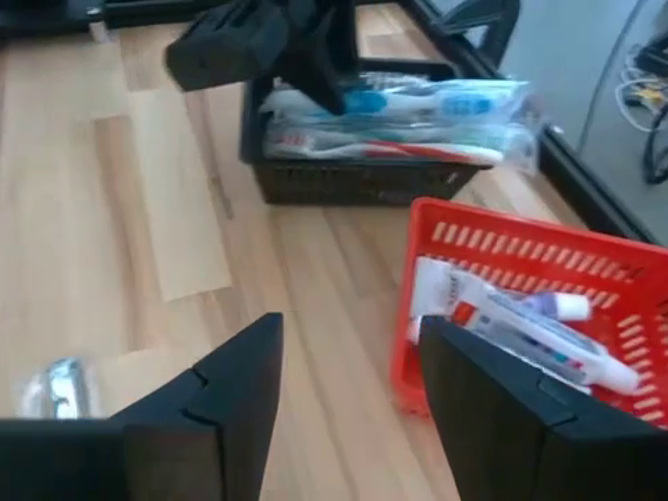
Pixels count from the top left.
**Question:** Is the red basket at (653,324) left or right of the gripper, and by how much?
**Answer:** Right: 17.2 centimeters.

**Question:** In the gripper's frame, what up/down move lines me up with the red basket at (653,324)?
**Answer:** Down: 6.7 centimeters.

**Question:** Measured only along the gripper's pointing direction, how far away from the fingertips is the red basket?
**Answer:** Roughly 12.0 centimeters.

